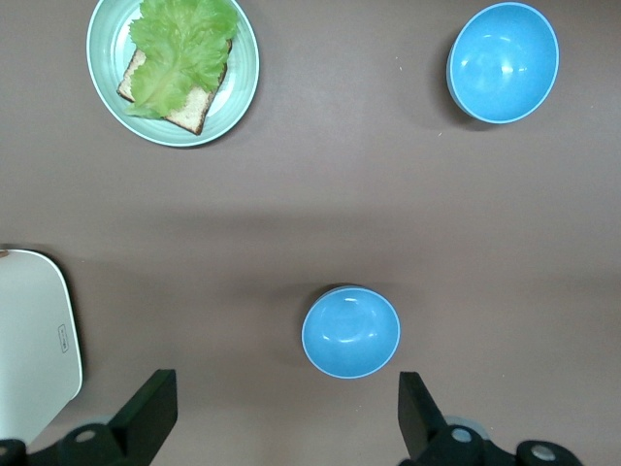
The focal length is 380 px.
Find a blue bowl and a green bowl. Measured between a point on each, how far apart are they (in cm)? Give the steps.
Blue bowl: at (503, 58), depth ≈ 48.7 cm
Green bowl: at (111, 48), depth ≈ 45.9 cm
Gap in the image plane ≈ 49.7 cm
Depth gap = 48.7 - 45.9 = 2.8 cm
Distance = √(gap in the image plane² + depth gap²) = √(49.7² + 2.8²) = 49.8 cm
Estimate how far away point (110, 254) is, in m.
0.519
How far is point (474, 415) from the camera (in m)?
0.616
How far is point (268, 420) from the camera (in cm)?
59.5
